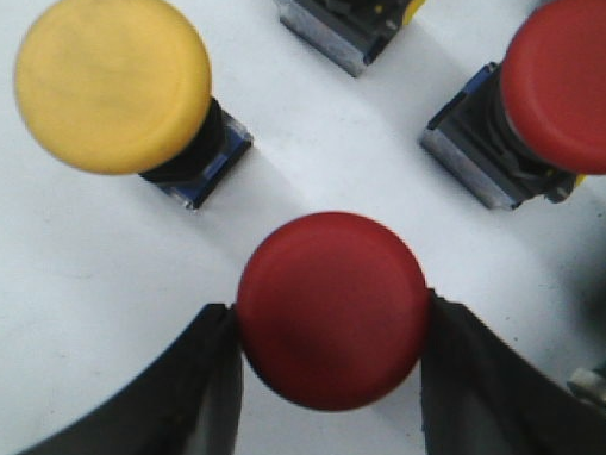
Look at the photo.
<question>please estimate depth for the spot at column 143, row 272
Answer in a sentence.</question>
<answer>The spot at column 143, row 272 lies at roughly 18.9 cm from the camera.</answer>
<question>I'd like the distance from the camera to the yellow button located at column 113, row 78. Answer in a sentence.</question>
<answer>From the lens, the yellow button located at column 113, row 78 is about 11.6 cm away.</answer>
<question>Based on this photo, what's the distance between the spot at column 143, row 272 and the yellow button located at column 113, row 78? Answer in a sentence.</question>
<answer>The distance of the spot at column 143, row 272 from the yellow button located at column 113, row 78 is about 8.6 cm.</answer>
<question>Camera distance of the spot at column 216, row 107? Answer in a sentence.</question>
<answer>The spot at column 216, row 107 appears at a camera distance of 15.0 cm.</answer>
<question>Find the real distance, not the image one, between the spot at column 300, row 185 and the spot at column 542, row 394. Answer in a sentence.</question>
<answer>Taking depth into account, the spot at column 300, row 185 and the spot at column 542, row 394 are 12.0 cm apart.</answer>
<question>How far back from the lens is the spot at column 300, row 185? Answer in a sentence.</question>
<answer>The picture puts the spot at column 300, row 185 at a depth of 19.1 cm.</answer>
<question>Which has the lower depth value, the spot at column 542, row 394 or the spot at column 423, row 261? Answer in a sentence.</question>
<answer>Looking at the spot at column 542, row 394 and the spot at column 423, row 261, what sits nearer the lens is the spot at column 542, row 394.</answer>
